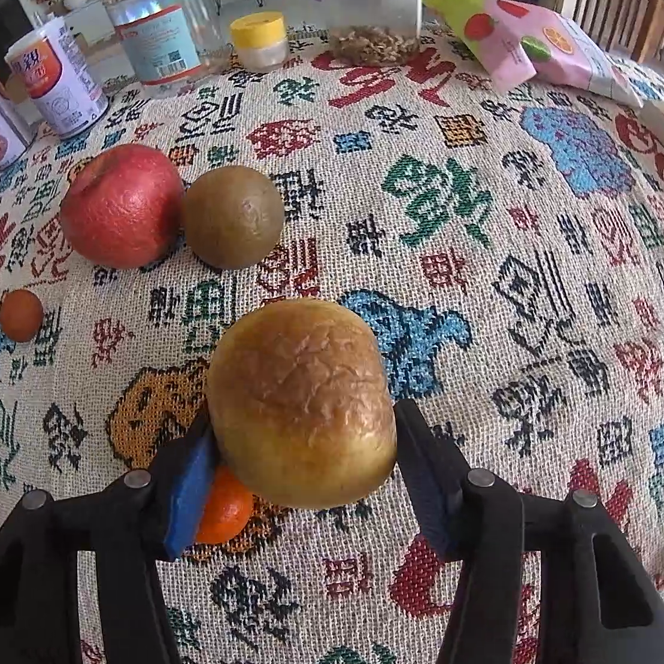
the patterned cloth located at (539,272) distance from viewpoint: 15 centimeters
measured depth of the red apple located at (120,215): 15 centimeters
the yellow-brown potato-like fruit located at (299,402) real width: 5 centimeters
